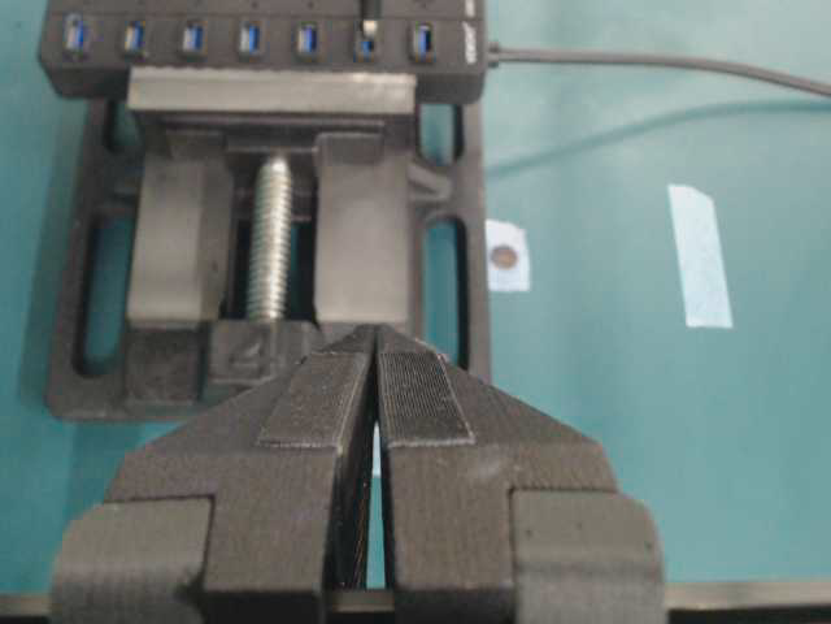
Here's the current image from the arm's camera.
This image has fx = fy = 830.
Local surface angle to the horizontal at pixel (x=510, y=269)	1 degree
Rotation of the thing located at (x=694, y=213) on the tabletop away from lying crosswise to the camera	89 degrees
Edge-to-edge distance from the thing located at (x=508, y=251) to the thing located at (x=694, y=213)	0.059 m
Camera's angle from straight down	21 degrees
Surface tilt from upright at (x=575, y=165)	90 degrees
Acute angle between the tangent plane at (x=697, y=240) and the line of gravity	90 degrees
